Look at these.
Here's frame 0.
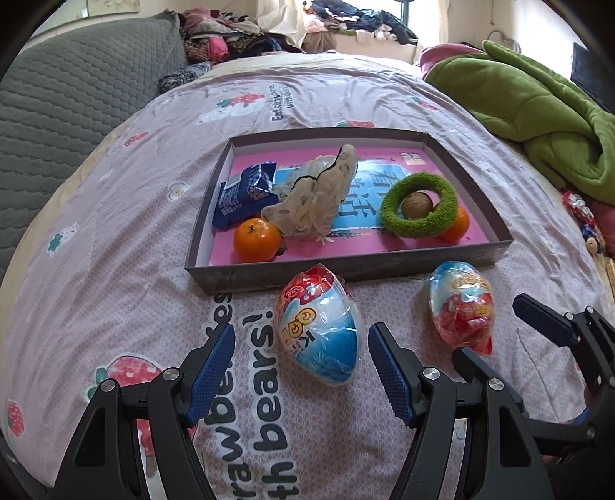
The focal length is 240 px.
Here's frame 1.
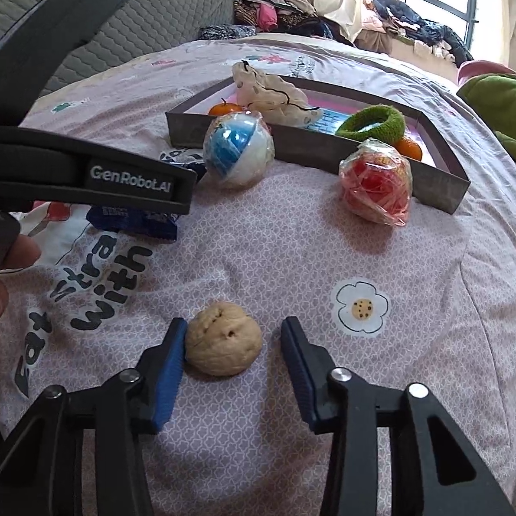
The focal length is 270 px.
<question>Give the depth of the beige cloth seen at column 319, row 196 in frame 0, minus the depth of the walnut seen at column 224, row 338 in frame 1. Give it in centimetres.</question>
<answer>8.4 cm</answer>
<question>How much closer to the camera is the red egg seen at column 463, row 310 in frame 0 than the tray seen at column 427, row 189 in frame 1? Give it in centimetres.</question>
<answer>6.9 cm</answer>
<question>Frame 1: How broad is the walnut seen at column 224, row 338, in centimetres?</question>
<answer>3.3 cm</answer>
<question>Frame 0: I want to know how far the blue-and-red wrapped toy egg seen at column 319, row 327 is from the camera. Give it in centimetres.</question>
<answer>11.4 cm</answer>
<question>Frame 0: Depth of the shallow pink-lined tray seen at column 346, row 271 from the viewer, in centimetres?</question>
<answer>17.5 cm</answer>
